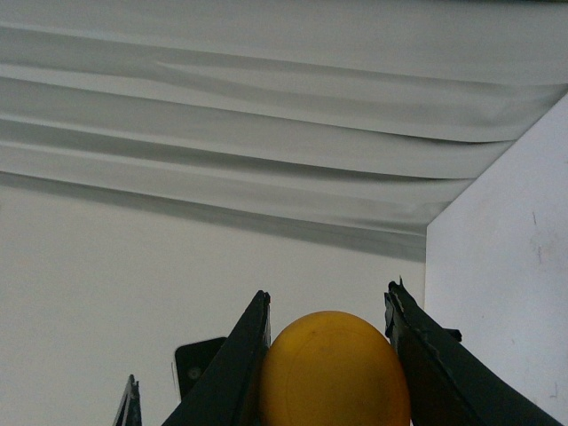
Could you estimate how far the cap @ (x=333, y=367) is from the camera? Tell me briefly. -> 78 millimetres or so.
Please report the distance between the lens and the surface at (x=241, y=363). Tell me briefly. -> Depth: 71 millimetres.
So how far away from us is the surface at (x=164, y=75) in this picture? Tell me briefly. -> It's 471 millimetres away.
